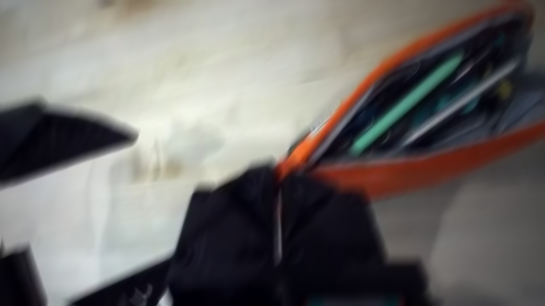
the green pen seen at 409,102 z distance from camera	25.4 centimetres.
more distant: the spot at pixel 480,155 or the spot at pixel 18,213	The spot at pixel 18,213.
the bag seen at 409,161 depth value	22.3 centimetres.
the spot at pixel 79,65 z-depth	46.0 centimetres.
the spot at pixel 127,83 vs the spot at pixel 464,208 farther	The spot at pixel 127,83.
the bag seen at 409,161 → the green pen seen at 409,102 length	5.8 centimetres.
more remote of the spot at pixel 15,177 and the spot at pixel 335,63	The spot at pixel 335,63.
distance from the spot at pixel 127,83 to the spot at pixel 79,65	10.0 centimetres.
